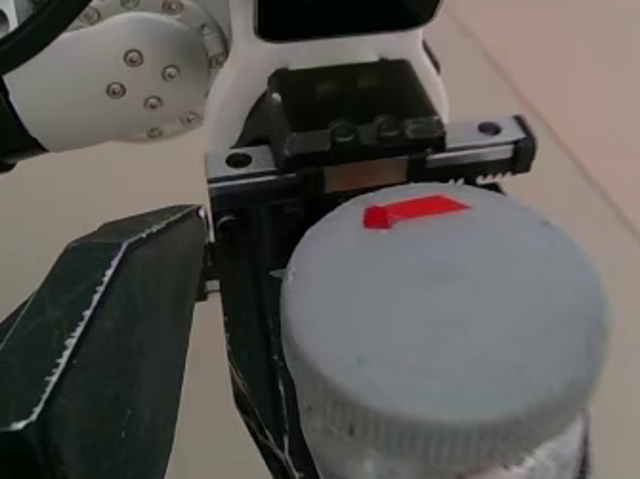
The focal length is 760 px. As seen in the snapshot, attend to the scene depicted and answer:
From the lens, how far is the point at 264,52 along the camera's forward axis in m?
0.170

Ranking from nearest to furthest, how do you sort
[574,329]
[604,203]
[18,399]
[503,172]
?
1. [18,399]
2. [574,329]
3. [503,172]
4. [604,203]

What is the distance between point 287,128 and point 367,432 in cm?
7.8

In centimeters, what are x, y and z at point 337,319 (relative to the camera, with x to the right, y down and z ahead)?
(0.3, 1.1, 10.4)

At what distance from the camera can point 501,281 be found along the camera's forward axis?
10.8 centimetres

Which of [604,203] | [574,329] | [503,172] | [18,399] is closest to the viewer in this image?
[18,399]

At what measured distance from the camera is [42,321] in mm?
69

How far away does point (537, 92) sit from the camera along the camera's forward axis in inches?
20.07

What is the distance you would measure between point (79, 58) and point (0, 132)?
3.8 cm

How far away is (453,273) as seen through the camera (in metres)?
0.109

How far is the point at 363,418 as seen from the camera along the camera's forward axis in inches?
3.80

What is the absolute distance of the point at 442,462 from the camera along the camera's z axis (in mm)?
99

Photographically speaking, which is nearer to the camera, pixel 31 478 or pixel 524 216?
pixel 31 478

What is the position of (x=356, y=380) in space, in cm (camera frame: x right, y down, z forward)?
(0.5, 1.8, 9.7)

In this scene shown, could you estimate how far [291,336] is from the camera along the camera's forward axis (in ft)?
0.344

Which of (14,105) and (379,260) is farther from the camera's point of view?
(14,105)

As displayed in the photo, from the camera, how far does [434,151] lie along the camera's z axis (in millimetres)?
164

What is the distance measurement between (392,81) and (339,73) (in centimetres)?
1.3

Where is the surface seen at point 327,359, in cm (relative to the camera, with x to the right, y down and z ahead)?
(0.1, 1.5, 9.9)

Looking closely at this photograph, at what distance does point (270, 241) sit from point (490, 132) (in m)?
0.063

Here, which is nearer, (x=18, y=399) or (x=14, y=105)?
(x=18, y=399)

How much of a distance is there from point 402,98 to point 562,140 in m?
0.337

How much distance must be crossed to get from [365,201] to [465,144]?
0.182ft
